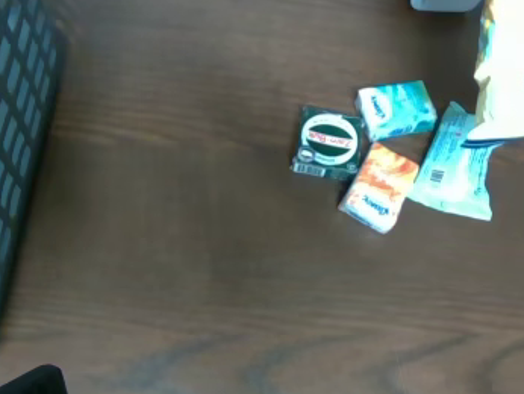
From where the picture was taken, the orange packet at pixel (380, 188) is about 463 mm away.
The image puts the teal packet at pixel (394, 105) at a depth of 496 mm.
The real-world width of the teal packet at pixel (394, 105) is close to 73 mm.
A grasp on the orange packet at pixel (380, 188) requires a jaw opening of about 50 mm.
